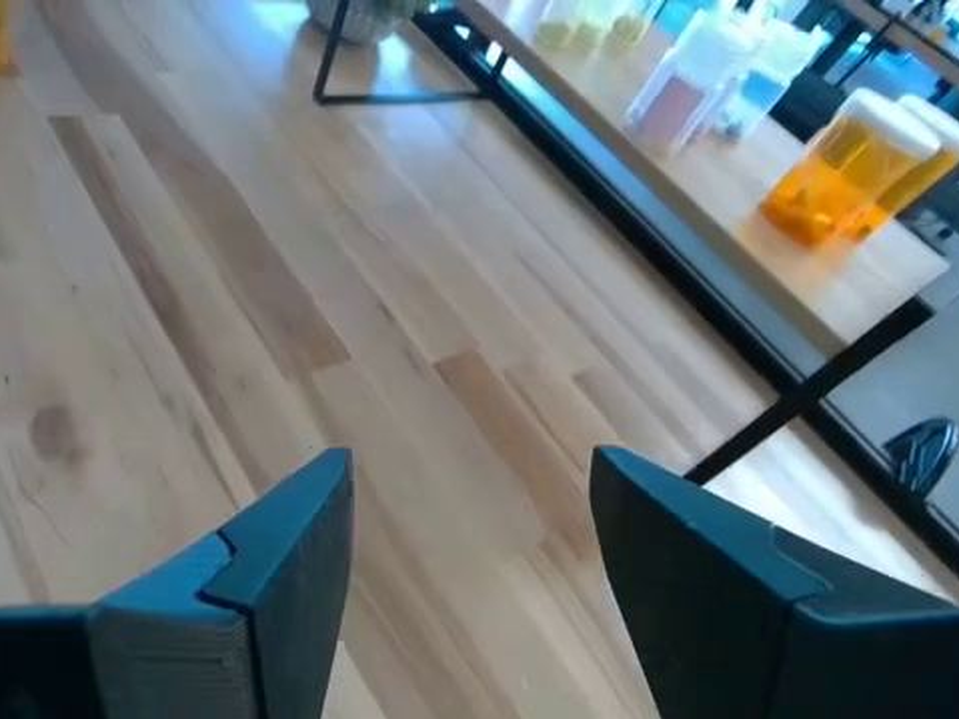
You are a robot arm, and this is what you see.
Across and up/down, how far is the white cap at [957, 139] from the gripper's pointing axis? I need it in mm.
You'd move 259 millimetres right and 47 millimetres up.

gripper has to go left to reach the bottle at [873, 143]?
no

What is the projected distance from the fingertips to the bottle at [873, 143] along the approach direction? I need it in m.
That'd be 0.229 metres.

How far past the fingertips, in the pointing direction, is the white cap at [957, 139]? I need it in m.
0.246 metres from the fingertips.

